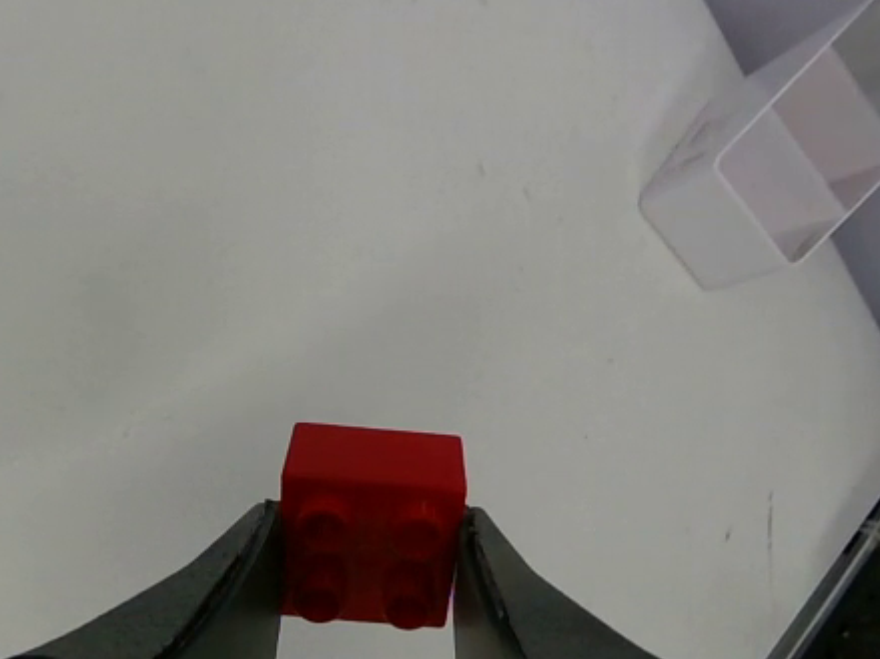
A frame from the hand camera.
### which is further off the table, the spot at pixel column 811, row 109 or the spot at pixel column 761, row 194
It's the spot at pixel column 811, row 109.

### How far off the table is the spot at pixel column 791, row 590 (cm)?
It's 0.0 centimetres up.

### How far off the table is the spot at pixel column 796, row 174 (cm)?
It's 7.7 centimetres up.

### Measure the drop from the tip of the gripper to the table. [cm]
The tips are 25.7 centimetres up.

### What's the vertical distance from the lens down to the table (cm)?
The camera is at 39.3 centimetres.

